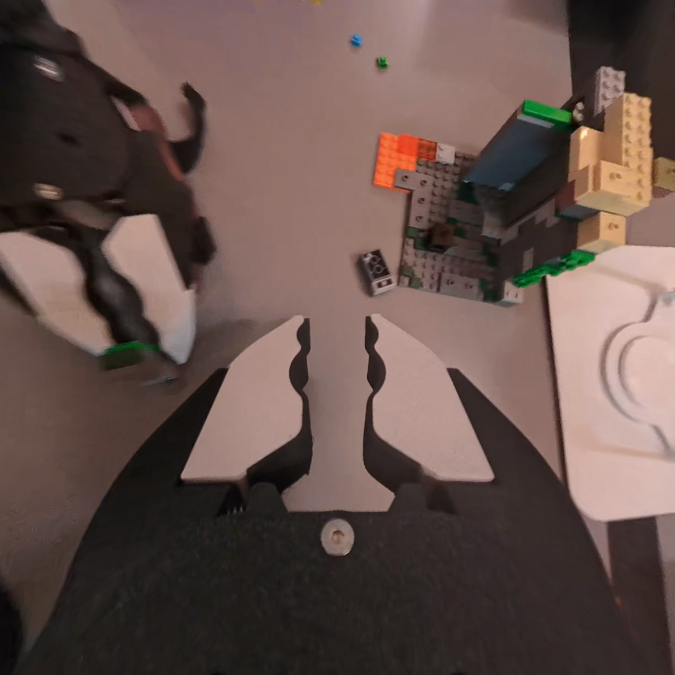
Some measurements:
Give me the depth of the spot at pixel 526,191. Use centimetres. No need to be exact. 22 cm.
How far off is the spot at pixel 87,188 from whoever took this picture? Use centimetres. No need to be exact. 12 cm.
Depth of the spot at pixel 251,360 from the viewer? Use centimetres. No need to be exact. 10 cm.
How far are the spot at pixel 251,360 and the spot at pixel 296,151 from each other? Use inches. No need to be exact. 8 in.
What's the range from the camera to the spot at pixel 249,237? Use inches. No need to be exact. 9 in.
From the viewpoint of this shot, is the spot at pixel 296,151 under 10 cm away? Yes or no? No.
